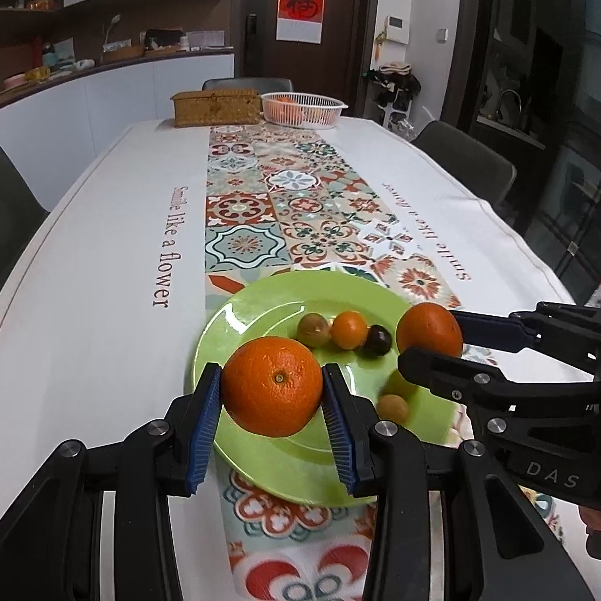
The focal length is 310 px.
1. Which of these two is further from the camera: the wicker box located at (218, 106), the orange located at (270, 385)?
the wicker box
2. distance from the white basket located at (309, 110) to the green plate located at (295, 468)?
Around 86cm.
3. What gripper opening do I need for the orange located at (270, 385)?
Best guess: 4cm.
4. checking depth order, the green plate located at (295, 468) or the white basket located at (309, 110) nearer the camera?
The nearer one is the green plate.
